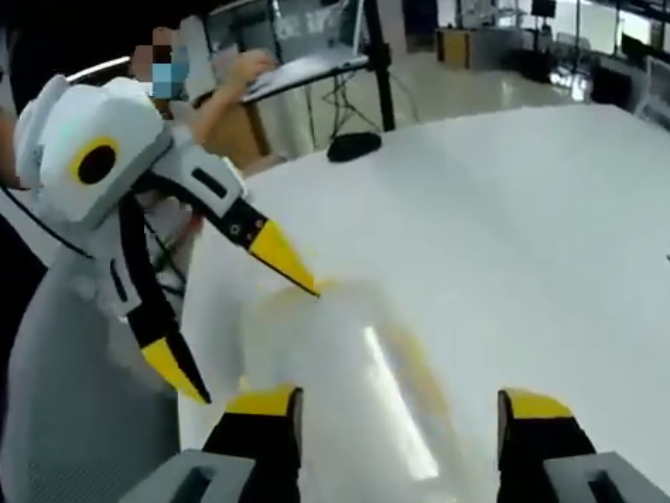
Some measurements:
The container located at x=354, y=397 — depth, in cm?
21.7 cm, roughly.
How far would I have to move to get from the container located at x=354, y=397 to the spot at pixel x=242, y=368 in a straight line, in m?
Somewhere around 0.114 m.
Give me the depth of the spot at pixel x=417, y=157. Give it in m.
0.462 m.
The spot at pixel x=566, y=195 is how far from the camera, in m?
0.316 m or so.
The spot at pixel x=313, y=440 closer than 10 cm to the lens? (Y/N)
N
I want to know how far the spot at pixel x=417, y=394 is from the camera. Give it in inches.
Depth: 8.1 in.
